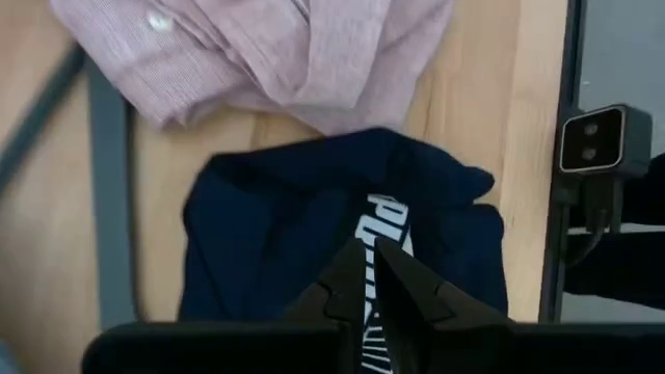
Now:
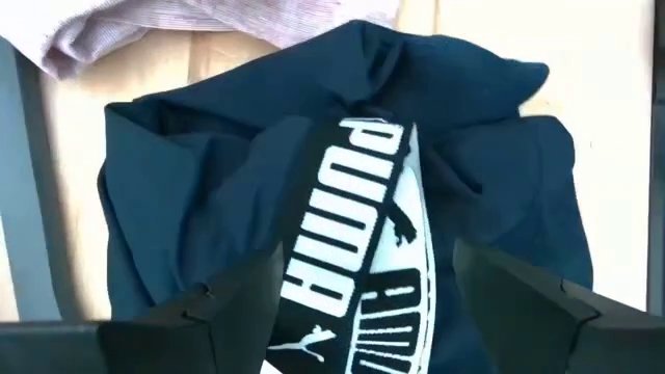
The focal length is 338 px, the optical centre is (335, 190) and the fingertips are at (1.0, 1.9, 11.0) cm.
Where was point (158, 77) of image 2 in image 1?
[226, 139]
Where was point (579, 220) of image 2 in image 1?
[502, 274]
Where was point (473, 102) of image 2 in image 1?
[448, 194]
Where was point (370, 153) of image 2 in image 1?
[388, 223]
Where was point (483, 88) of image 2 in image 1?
[455, 186]
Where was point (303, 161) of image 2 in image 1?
[345, 223]
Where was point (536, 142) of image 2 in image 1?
[481, 223]
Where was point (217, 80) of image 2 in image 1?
[280, 153]
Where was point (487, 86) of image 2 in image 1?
[457, 185]
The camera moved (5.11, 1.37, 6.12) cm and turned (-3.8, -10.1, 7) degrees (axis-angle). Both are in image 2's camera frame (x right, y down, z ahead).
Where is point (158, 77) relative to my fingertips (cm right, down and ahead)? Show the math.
Match in image 1: (226, 139)
Lens distortion: small
Without the rotation = (226, 139) rotated by (3.8, 10.1, -7) degrees = (281, 128)
Disparity in x = 281 − 158 = 123 px
Pixels from centre = 281 − 335 = -54 px
Depth = (focal length × move right − pixels from centre × move ahead) / disparity = (338 × 5.11 − (-54) × 6.12) / 123 = (1727.18 − (-330.48)) / 123 = 2057.66 / 123 = 16.7 cm
Right of the camera = (x − centre x) × depth / focal length = (158 − 335) × 16.7 / 338 = -8.7 cm
Down from the camera = (y − centre y) × depth / focal length = (77 − 190) × 16.7 / 338 = -5.6 cm
Offset = (right, down, depth) − fingertips = (-8.7, -5.6, 16.7) − (1.0, 1.9, 11.0) = (-9.7, -7.5, 5.7) cm
If I closed now, would that point be between the fingertips? no
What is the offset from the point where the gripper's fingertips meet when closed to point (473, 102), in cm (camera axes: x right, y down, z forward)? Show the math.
Match in image 1: (448, 194)
Lens distortion: small
Without the rotation = (448, 194) rotated by (3.8, 10.1, -7) degrees = (518, 152)
Disparity in y = 152 − 102 = 50 px
Pixels from centre = 152 − 190 = -38 px
Depth = (focal length × move down − pixels from centre × move ahead) / disparity = (338 × 1.37 − (-38) × 6.12) / 50 = (463.06 − (-232.56)) / 50 = 695.62 / 50 = 13.9 cm
Right of the camera = (x − centre x) × depth / focal length = (473 − 335) × 13.9 / 338 = 5.7 cm
Down from the camera = (y − centre y) × depth / focal length = (102 − 190) × 13.9 / 338 = -3.6 cm
Offset = (right, down, depth) − fingertips = (5.7, -3.6, 13.9) − (1.0, 1.9, 11.0) = (4.7, -5.5, 2.9) cm
If I closed now, would that point be between the fingertips? no
